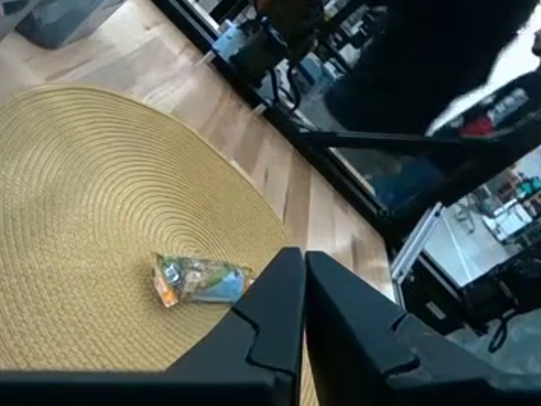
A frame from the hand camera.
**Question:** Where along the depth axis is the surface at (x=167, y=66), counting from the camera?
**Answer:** about 609 millimeters

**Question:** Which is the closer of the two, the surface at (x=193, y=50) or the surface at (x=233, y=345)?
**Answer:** the surface at (x=233, y=345)

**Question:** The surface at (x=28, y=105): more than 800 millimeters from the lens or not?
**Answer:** no

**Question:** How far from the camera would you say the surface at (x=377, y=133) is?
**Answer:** about 786 millimeters

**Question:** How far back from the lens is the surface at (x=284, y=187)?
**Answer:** about 647 millimeters

